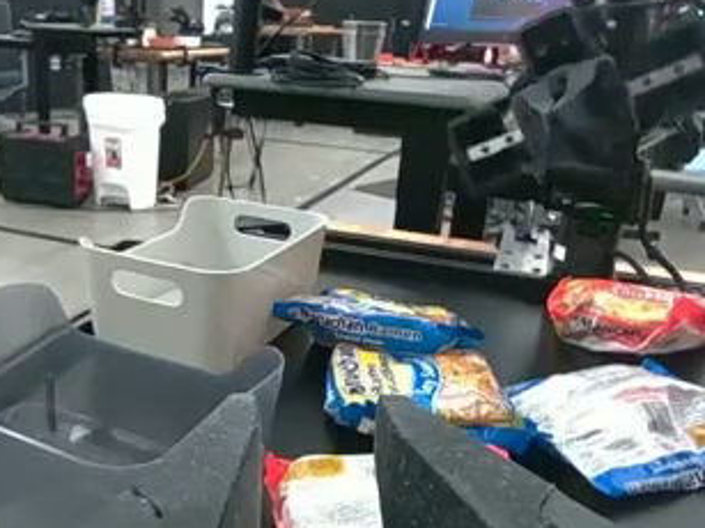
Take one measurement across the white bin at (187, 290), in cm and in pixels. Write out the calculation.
Actual size ≈ 15.0 cm
Edges: (89, 263), (286, 295)
Size in pixels = √((286 − 89)² + (295 − 263)²) = 200 px
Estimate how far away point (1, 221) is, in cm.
399.9
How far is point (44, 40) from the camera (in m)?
4.512
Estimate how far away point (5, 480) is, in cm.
31.2
